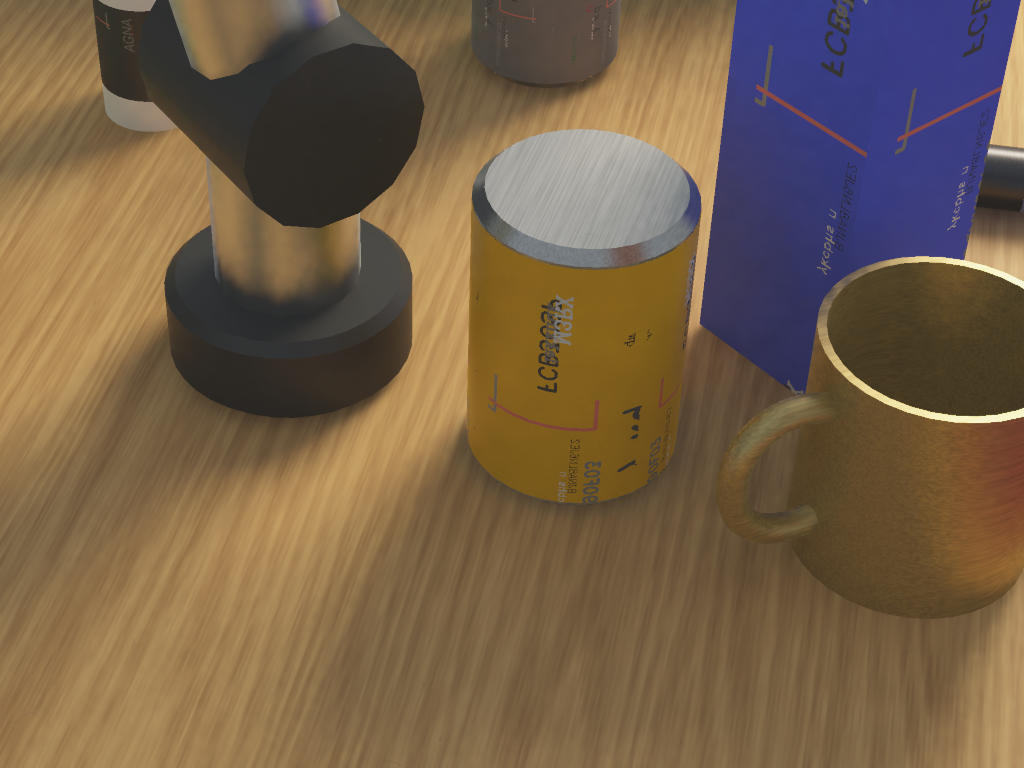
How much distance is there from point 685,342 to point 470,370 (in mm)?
73

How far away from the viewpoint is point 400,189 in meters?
0.85

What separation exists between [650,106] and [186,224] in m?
0.21

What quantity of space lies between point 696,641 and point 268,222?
0.20 metres

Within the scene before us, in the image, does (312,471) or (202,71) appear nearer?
(202,71)

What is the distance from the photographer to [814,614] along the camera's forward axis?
2.222 feet

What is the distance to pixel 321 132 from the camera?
0.67 meters

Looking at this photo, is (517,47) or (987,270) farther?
(517,47)

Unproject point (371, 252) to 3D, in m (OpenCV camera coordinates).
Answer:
(-0.051, -0.048, 0.759)

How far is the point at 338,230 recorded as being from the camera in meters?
0.72

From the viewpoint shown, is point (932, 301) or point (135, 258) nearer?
point (932, 301)

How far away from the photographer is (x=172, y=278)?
2.445ft

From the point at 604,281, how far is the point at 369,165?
9.9cm

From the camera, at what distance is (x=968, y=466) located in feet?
2.08

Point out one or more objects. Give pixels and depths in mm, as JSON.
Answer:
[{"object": "mug", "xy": [891, 464], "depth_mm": 639}]

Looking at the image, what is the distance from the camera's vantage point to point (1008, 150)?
0.84m

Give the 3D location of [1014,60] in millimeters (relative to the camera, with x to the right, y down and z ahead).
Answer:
(227, -146, 940)

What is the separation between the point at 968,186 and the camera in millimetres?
732
